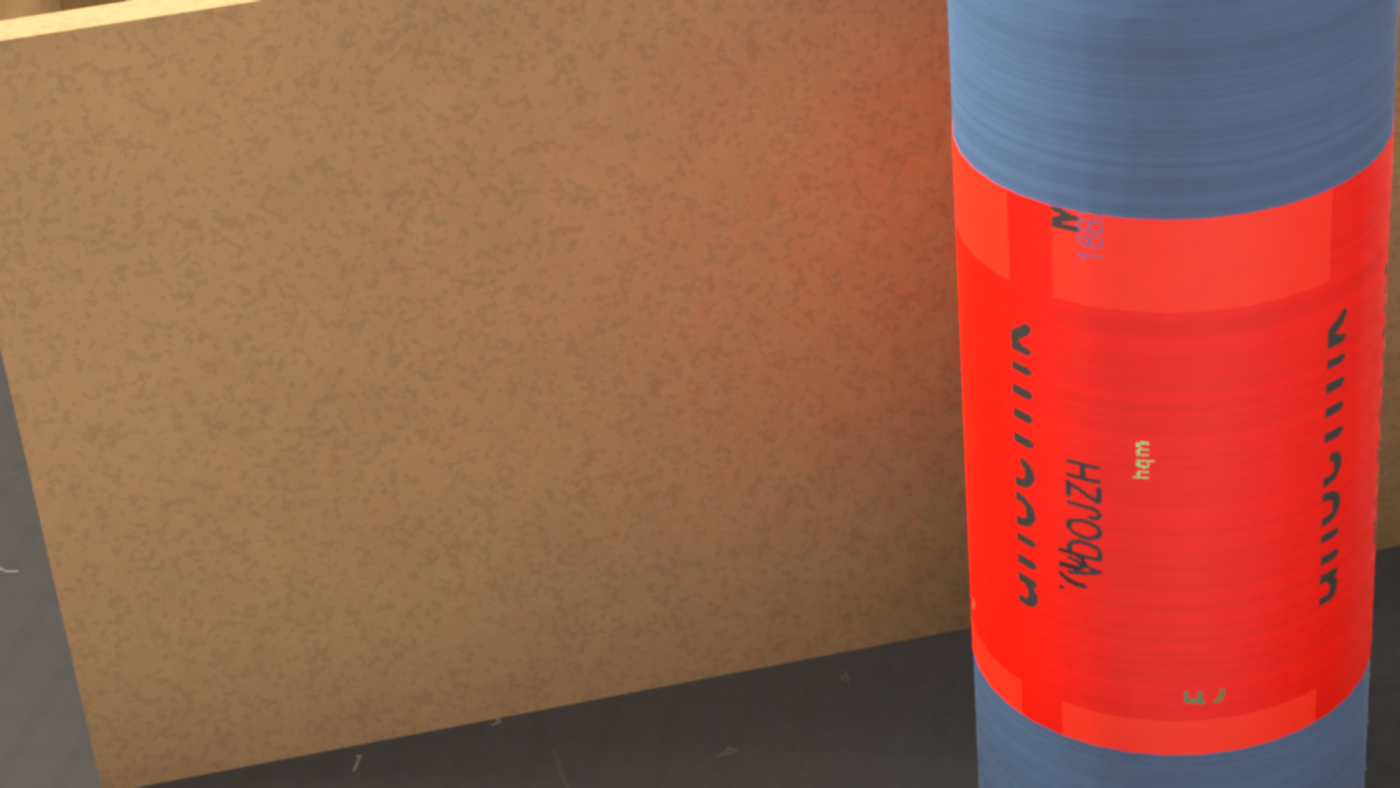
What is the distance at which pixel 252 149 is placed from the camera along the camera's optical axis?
0.559 metres

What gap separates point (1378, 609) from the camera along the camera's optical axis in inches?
25.33

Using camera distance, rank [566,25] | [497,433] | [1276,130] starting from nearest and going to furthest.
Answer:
[1276,130] → [566,25] → [497,433]

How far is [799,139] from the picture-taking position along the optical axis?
1.910 feet

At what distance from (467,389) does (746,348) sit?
57 mm

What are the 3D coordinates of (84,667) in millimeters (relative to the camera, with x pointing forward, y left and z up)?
(607, 126, -56)

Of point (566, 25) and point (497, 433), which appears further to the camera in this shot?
point (497, 433)

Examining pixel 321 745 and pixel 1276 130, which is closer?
pixel 1276 130

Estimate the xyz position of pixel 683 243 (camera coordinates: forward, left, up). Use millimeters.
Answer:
(588, 3, 30)

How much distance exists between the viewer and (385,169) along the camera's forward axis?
0.567 m

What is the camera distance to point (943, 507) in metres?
0.632

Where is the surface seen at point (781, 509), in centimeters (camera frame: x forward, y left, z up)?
(62.4, -1.7, -2.4)

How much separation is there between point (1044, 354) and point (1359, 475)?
0.213ft

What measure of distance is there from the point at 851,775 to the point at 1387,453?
142 millimetres

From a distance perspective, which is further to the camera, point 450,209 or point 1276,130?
point 450,209

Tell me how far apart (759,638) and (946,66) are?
13.5 cm

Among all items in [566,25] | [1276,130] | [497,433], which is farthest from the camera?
[497,433]

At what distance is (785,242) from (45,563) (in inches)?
8.46

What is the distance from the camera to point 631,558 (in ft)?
2.041

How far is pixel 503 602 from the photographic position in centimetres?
62.1

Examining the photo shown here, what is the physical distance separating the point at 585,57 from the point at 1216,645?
0.161m

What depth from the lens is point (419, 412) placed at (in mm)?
594

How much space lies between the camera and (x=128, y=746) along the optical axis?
619 millimetres
